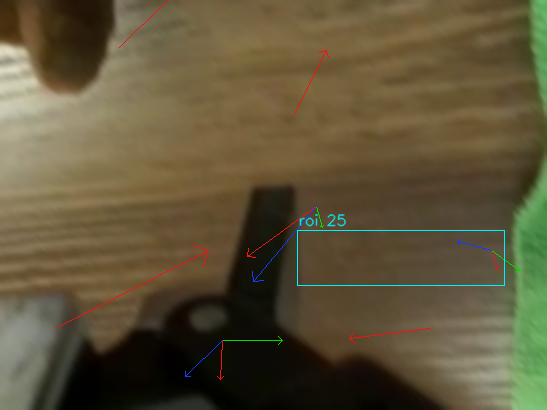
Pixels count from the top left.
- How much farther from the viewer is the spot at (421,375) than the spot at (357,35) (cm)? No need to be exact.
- 4 cm
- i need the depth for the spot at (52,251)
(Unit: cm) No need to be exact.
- 24 cm
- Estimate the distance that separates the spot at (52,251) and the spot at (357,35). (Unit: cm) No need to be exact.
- 10 cm
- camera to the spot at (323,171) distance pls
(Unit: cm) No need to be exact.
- 20 cm
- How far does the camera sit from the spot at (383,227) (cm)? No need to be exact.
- 20 cm
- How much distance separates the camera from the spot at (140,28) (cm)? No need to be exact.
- 20 cm
